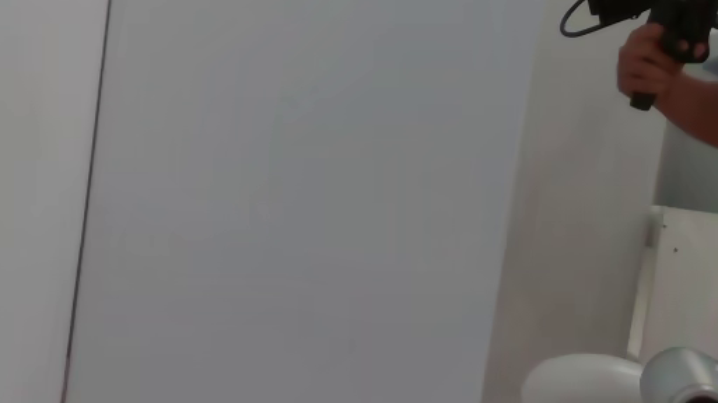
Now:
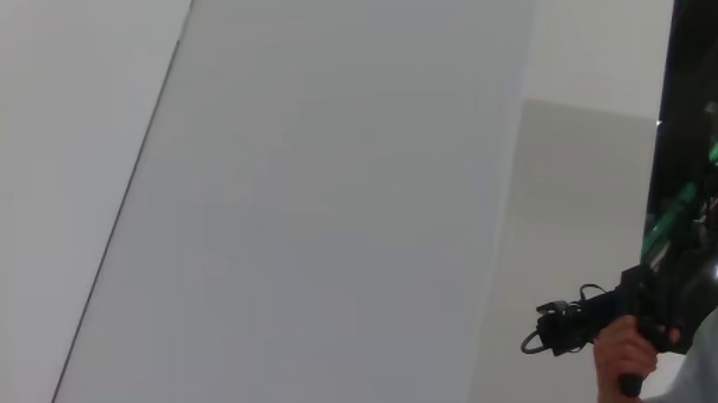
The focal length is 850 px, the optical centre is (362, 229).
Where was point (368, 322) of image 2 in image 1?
[417, 19]
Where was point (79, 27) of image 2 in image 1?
out of view
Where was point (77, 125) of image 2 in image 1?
out of view
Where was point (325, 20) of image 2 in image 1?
out of view
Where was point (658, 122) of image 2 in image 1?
out of view
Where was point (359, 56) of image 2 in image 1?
out of view
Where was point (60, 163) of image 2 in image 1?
out of view
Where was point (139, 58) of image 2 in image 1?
out of view
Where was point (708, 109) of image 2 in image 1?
out of view
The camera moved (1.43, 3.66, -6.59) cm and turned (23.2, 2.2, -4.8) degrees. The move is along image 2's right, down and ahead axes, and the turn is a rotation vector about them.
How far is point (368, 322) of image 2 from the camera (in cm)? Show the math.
Same point in image 1: (417, 19)
Lens distortion: small
With the camera's turn undone = (417, 19) rotated by (-23.2, -2.2, 4.8) degrees = (386, 372)
Parallax in y = 372 − 322 = 50 px
Pixels from centre = 372 − 229 = 143 px
Depth = (focal length × move down − pixels from centre × move ahead) ÷ parallax = (850 × 3.66 − 143 × (-6.59)) ÷ 50 = (3111 − (-942.37)) ÷ 50 = 4053.37 ÷ 50 = 81.1 cm
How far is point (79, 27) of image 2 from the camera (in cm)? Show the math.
Same point in image 1: out of view, so can't triangulate
Depth by eye ≈ 65.0 cm
